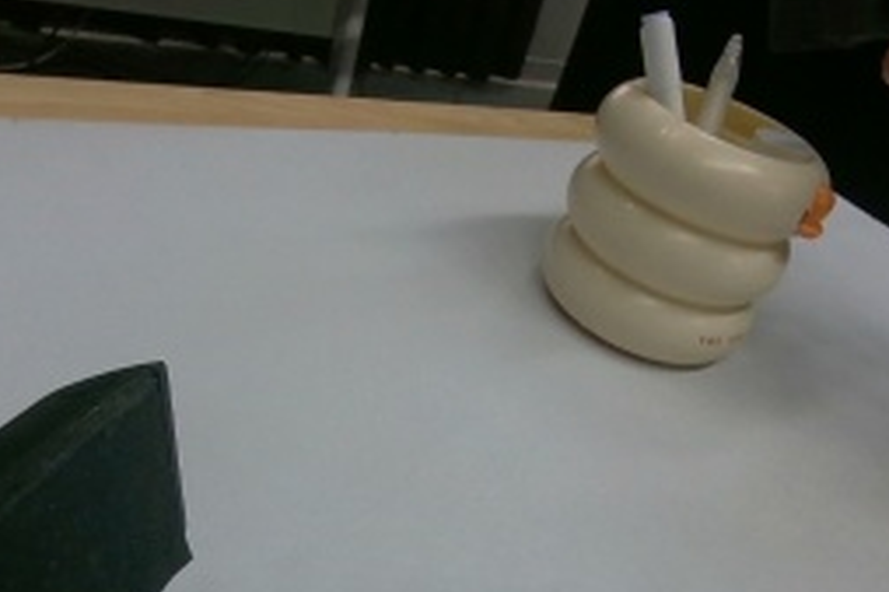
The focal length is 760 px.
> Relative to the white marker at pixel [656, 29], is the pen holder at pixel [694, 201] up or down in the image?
Down.
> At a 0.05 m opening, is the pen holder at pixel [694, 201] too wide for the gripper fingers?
Yes.
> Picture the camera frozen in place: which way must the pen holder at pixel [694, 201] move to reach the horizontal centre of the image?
Left.
